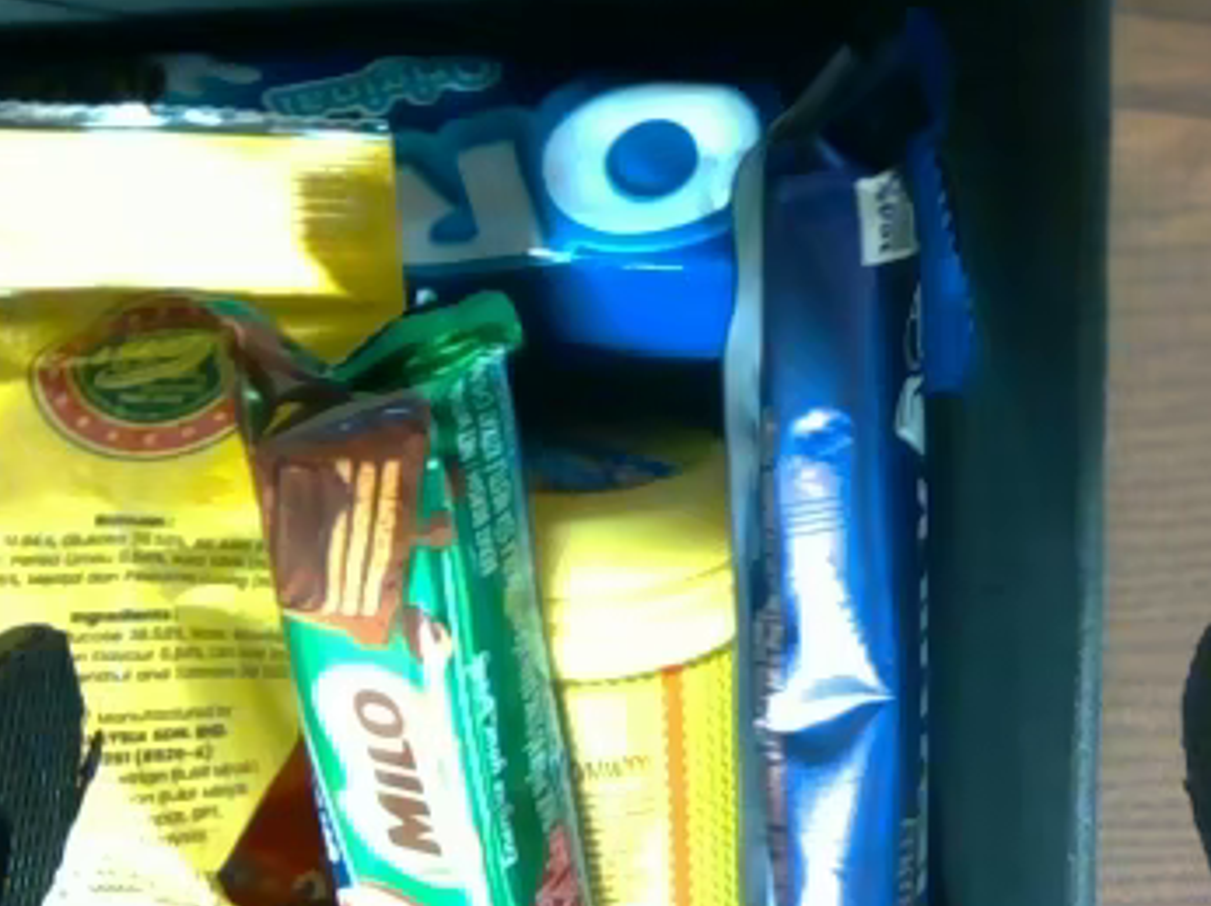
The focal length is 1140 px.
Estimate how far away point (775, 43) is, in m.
0.154
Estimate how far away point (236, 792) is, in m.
0.125
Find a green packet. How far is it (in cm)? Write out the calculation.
Position in the image: (390, 480)
Endpoints: (289, 641), (536, 611)
Span in the image = √((536 − 289)² + (641 − 611)²) = 249 px
True span ≈ 2.7 cm
Depth = focal length × true span / span in the image = 1140 × 2.7 / 249 = 12.4 cm
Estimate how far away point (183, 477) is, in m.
0.131
